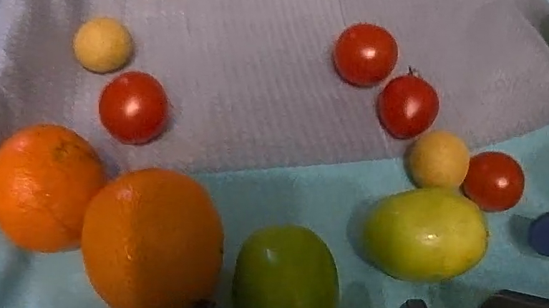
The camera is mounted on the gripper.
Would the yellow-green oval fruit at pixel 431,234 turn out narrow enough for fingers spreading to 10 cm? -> yep
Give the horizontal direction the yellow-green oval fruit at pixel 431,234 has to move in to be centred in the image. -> left
